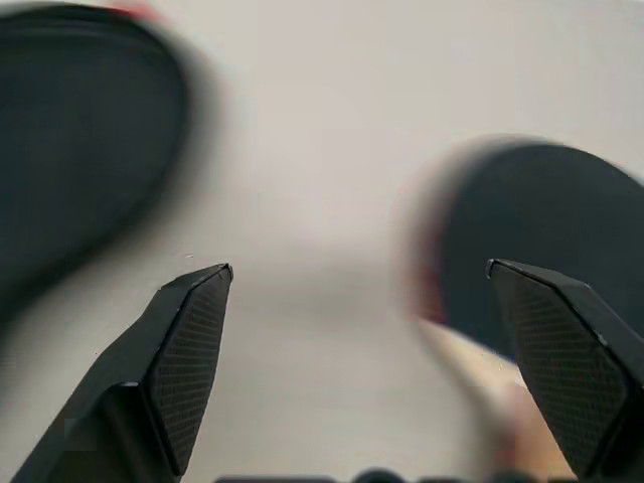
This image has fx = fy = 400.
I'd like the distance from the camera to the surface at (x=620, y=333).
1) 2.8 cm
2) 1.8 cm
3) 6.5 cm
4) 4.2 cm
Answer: 3
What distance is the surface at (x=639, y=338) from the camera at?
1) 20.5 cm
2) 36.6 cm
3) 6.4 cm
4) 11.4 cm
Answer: 3
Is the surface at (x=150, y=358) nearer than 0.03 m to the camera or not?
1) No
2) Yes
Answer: 1
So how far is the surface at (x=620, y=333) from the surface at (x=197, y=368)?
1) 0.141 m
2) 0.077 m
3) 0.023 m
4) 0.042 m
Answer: 2
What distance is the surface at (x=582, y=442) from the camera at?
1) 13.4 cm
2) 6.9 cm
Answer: 2
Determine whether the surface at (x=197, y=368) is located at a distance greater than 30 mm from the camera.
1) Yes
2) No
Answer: 1
